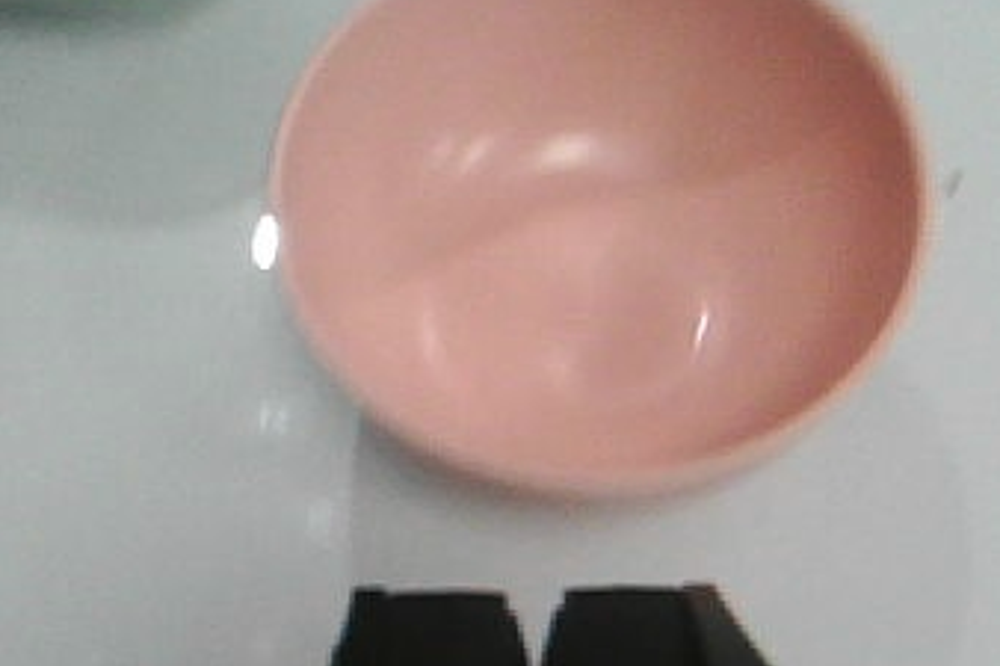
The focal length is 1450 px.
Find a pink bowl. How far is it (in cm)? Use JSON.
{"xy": [599, 185], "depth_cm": 36.1}
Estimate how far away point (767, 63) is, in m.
0.341
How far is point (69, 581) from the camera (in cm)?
32.0
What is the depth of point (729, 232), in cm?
34.4
